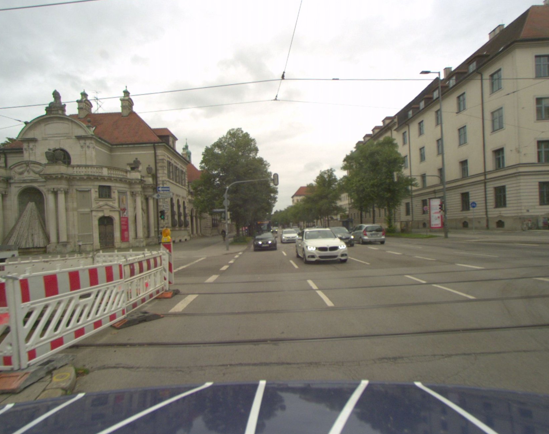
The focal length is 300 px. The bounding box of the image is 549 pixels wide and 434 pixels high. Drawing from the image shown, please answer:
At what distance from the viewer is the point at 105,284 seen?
456 cm

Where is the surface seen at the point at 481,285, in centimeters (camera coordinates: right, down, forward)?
(551, 184, 826)

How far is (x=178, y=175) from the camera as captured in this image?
4271 centimetres

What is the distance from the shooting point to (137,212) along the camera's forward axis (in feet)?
108

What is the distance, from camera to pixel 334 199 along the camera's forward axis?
236 ft

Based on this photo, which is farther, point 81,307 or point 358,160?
point 358,160

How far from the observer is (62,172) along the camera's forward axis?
26927 mm

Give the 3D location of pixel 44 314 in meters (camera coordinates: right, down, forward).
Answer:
(-2.65, 1.11, 3.32)

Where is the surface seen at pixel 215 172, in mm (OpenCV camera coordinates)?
(-6389, -4641, 32239)

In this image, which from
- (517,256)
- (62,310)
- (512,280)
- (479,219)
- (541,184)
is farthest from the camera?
(479,219)

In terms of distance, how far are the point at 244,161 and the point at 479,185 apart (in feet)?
89.5

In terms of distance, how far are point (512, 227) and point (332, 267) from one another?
28566 millimetres

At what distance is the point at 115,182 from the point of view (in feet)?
97.6

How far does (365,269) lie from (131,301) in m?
8.91

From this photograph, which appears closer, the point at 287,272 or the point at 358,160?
the point at 287,272

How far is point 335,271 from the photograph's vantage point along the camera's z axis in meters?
11.7

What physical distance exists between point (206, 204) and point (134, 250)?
8405 millimetres

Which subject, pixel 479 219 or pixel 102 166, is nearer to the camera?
pixel 102 166

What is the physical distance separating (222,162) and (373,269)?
23.0 metres

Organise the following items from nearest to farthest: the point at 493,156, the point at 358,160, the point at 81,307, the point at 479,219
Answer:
the point at 81,307
the point at 493,156
the point at 479,219
the point at 358,160

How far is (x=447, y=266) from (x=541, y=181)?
27025 millimetres

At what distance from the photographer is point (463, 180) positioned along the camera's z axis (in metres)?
39.6

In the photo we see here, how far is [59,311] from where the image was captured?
3573 millimetres
